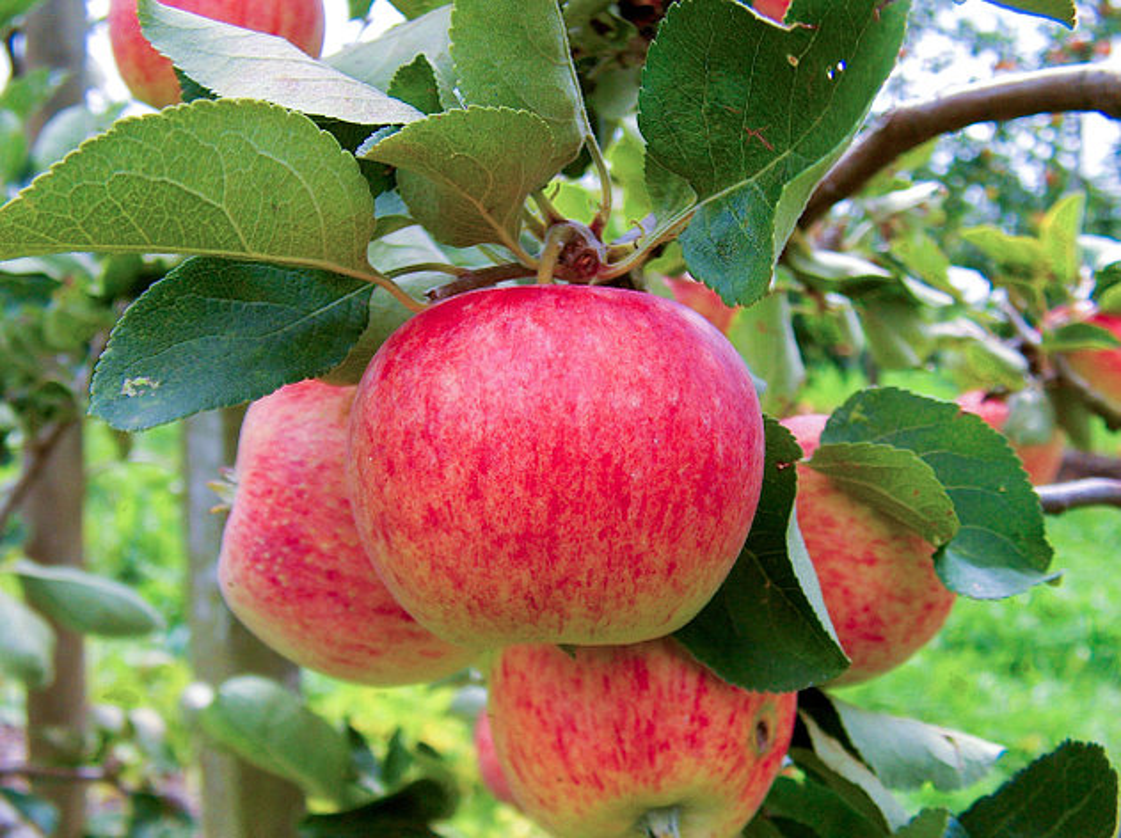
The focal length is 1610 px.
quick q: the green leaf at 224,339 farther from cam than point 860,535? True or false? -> false
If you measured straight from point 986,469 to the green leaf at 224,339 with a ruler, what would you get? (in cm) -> approximately 17.4 centimetres
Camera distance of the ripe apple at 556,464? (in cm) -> approximately 28.3 centimetres
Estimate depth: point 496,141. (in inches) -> approximately 11.0 inches
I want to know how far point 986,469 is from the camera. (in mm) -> approximately 364 millimetres
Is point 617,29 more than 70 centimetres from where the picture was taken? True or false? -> false
